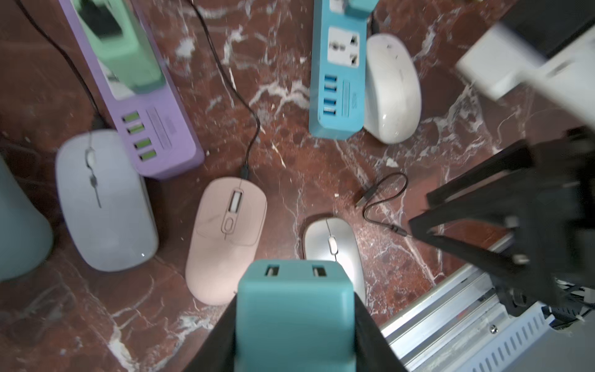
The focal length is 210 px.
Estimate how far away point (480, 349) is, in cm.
25.7
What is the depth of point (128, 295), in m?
0.19
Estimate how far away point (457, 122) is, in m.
0.27
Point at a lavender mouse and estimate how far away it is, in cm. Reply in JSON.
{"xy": [102, 203], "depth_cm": 16.4}
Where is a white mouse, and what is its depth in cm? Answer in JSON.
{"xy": [393, 89], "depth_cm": 21.4}
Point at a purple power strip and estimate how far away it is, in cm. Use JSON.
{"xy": [144, 96], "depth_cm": 16.9}
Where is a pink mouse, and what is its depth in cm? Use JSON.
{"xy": [224, 239], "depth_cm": 17.2}
